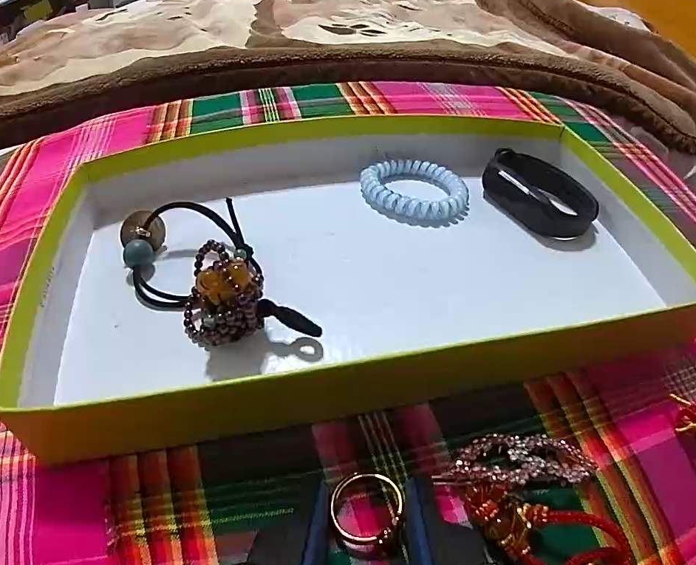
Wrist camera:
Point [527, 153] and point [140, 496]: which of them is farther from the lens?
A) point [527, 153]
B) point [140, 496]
A
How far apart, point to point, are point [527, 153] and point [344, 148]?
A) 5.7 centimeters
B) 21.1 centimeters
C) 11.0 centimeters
C
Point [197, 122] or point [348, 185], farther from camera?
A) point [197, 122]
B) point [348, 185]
A
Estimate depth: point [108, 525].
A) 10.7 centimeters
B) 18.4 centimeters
A
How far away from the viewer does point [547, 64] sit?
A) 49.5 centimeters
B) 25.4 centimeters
A
